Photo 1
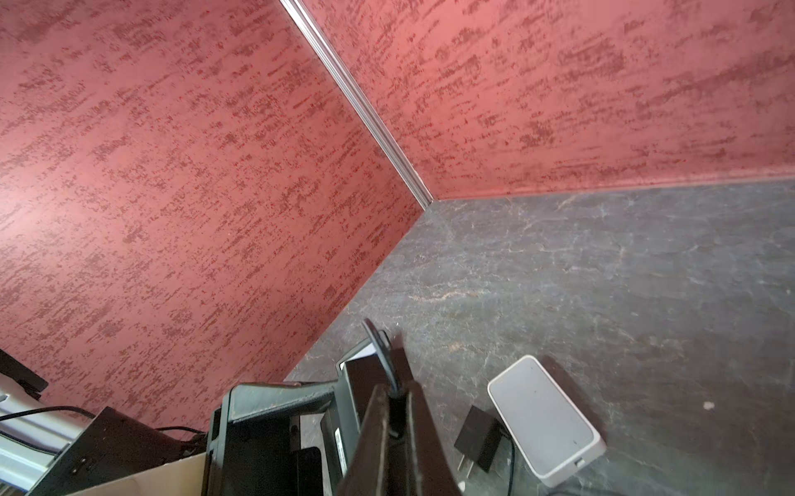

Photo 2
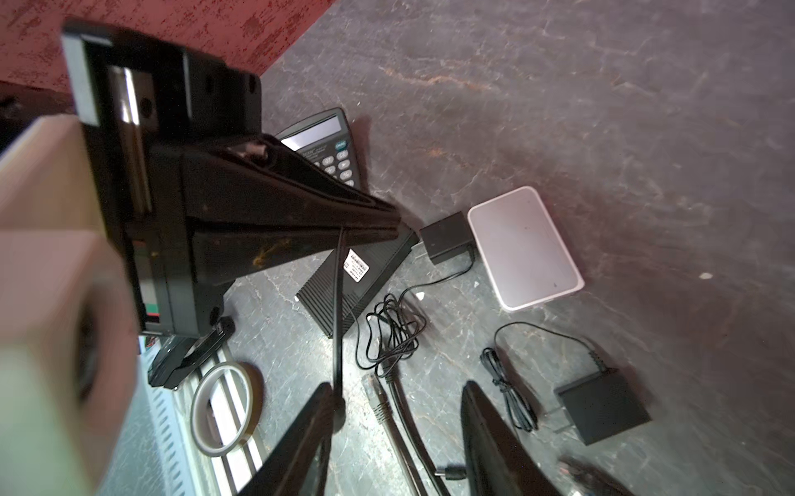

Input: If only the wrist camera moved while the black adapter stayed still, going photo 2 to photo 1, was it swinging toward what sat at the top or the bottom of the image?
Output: the top
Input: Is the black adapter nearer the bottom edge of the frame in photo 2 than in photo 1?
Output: no
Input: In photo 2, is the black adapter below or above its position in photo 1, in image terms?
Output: above
